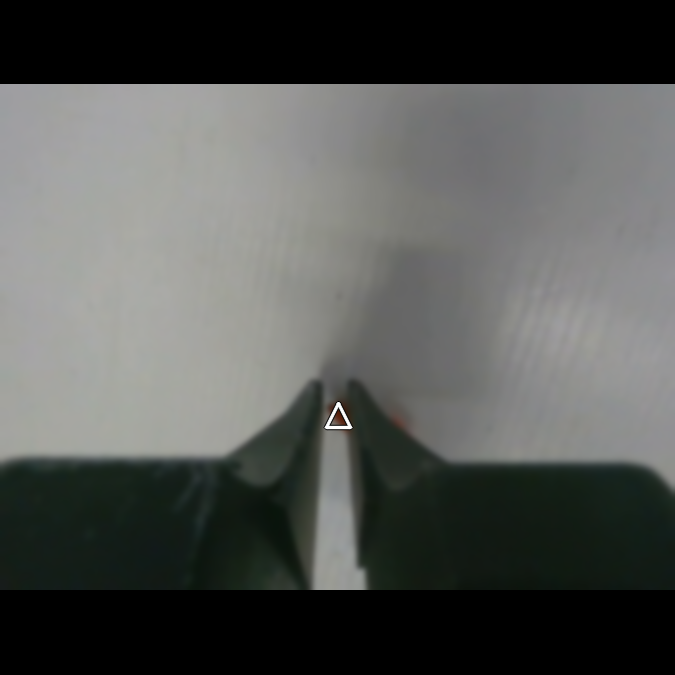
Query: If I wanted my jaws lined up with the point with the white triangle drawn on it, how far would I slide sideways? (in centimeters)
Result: 0.1 centimetres to the right
